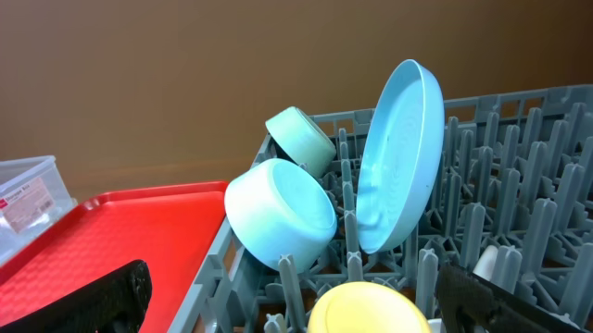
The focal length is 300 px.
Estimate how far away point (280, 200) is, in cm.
25.5
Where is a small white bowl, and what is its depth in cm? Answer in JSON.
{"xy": [281, 213], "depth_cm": 25.0}
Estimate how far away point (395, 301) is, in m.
0.147
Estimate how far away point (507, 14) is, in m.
0.479
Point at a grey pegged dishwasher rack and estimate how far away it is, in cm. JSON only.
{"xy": [511, 202], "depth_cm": 30.0}
